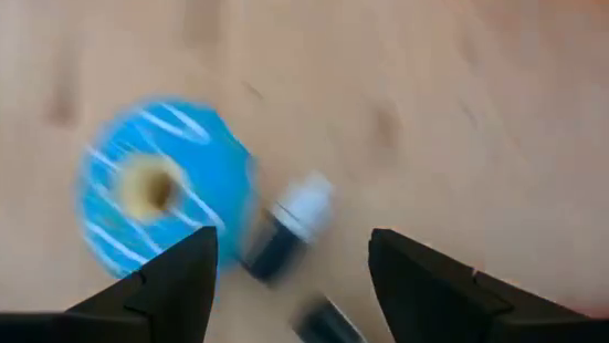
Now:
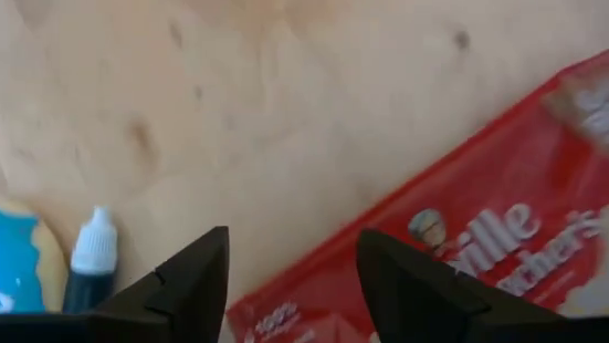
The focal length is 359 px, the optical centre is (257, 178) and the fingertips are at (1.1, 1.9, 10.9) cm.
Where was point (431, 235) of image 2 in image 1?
out of view
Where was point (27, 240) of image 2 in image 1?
[248, 174]
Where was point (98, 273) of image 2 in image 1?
[301, 235]
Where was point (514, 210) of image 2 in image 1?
out of view
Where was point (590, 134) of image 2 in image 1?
out of view
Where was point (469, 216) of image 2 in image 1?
out of view
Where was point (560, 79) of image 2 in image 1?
out of view
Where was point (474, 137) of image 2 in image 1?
out of view
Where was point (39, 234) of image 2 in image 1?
[257, 173]
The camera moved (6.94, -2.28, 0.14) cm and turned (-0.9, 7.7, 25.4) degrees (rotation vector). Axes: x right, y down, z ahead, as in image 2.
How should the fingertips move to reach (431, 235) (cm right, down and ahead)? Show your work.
In image 1: out of view, so can't triangulate
Depth by eye ≈ 11.6 cm
Right of the camera = (x - centre x) · depth / focal length = (431 - 257) · 11.6 / 359 = 5.6 cm
Down from the camera = (y - centre y) · depth / focal length = (235 - 178) · 11.6 / 359 = 1.8 cm
Offset = (right, down, depth) - fingertips = (5.6, 1.8, 11.6) - (1.1, 1.9, 10.9) = (4.5, -0.1, 0.7) cm
Is that point where the fingertips would close? maybe
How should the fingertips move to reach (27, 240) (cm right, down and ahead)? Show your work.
In image 1: (248, 174)
Lens distortion: small
With the camera's turn undone = (248, 174) rotated by (0.9, -7.7, -25.4) degrees = (199, 183)
Disparity in x = 199 - 27 = 172 px
Pixels from centre = 199 - 257 = -58 px
Depth = (focal length · move right - pixels from centre · move ahead) / disparity = (359 · 6.94 - (-58) · 0.14) / 172 = (2491.46 - (-8.12)) / 172 = 2499.58 / 172 = 14.5 cm
Right of the camera = (x - centre x) · depth / focal length = (27 - 257) · 14.5 / 359 = -9.3 cm
Down from the camera = (y - centre y) · depth / focal length = (240 - 178) · 14.5 / 359 = 2.5 cm
Offset = (right, down, depth) - fingertips = (-9.3, 2.5, 14.5) - (1.1, 1.9, 10.9) = (-10.4, 0.6, 3.6) cm
Is that point where the fingertips would close? no
